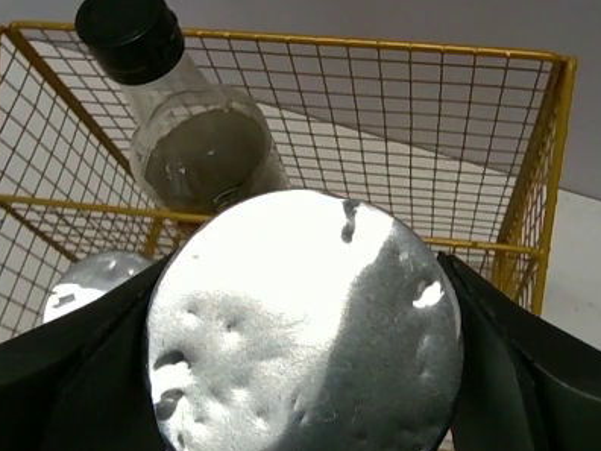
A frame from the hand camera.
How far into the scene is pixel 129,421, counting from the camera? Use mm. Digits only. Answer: 107
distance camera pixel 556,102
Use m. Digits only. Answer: 0.239
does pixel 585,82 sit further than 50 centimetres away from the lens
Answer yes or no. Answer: no
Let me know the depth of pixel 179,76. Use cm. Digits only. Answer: 21.6
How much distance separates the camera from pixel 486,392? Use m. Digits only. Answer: 0.100
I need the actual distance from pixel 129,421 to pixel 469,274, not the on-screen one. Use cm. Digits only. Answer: 7.3
